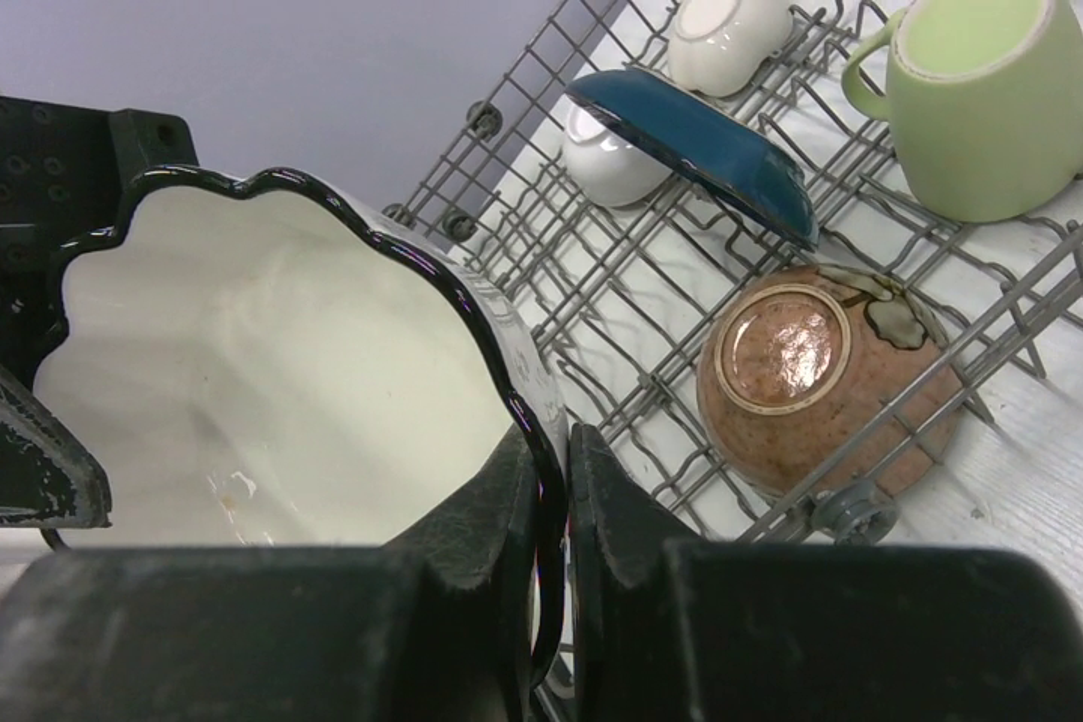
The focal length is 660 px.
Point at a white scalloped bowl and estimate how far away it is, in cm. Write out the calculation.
Location: (728, 33)
Opposite edges: (668, 48), (779, 48)
Apparent size = 779 - 668 = 111 px
Physical size: about 8.2 cm
Distance = focal length * physical size / apparent size = 660 * 8.2 / 111 = 48.8 cm
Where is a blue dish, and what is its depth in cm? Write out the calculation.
Location: (662, 119)
Opposite edges: (592, 75), (813, 212)
Apparent size = sqrt((813 - 592)^2 + (212 - 75)^2) = 260 px
Physical size: about 13.1 cm
Distance = focal length * physical size / apparent size = 660 * 13.1 / 260 = 33.3 cm
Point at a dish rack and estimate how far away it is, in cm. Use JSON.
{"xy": [600, 285], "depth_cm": 50.5}
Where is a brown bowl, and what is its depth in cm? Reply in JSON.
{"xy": [826, 339], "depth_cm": 29.1}
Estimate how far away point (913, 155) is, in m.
0.312
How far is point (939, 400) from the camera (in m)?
0.284
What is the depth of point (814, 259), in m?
0.396
